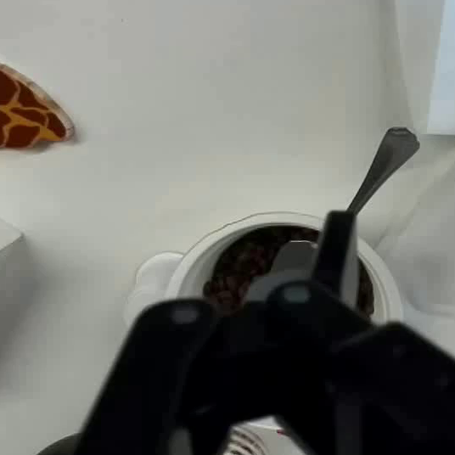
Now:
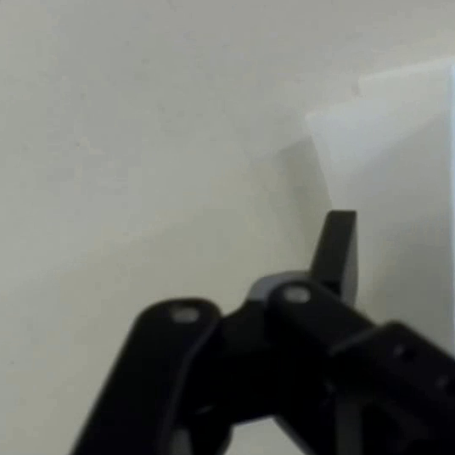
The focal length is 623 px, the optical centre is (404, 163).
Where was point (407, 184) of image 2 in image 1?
[436, 12]
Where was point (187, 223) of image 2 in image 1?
[325, 8]
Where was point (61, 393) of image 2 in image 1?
[256, 76]
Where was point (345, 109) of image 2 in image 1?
out of view
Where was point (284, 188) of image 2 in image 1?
[374, 0]
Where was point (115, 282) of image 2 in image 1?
[288, 29]
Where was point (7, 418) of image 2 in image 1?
[232, 80]
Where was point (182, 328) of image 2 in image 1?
on the gripper
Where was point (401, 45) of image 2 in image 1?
out of view
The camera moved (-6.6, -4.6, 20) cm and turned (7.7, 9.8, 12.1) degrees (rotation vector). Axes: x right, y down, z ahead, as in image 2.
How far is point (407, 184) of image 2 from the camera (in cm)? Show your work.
In image 1: (436, 12)
Lens distortion: small
Corrected for the turn = (436, 12) rotated by (-7.7, -9.8, -12.1) degrees = (307, 105)
Shift in x = 307 - 407 = -100 px
Pixels from centre = 307 - 404 = -97 px
Depth = (focal length * move right - pixels from centre * move ahead) / shift = (623 * (-6.6) - (-97) * 20) / (-100) = (-4111.8 - (-1940)) / (-100) = -2171.8 / (-100) = 21.7 cm
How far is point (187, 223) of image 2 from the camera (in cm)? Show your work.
In image 1: (325, 8)
Lens distortion: small
Corrected for the turn = (325, 8) rotated by (-7.7, -9.8, -12.1) degrees = (194, 121)
Shift in y = 121 - 223 = -102 px
Pixels from centre = 121 - 163 = -42 px
Depth = (focal length * move down - pixels from centre * move ahead) / shift = (623 * (-4.6) - (-42) * 20) / (-102) = (-2865.8 - (-840)) / (-102) = -2025.8 / (-102) = 19.9 cm
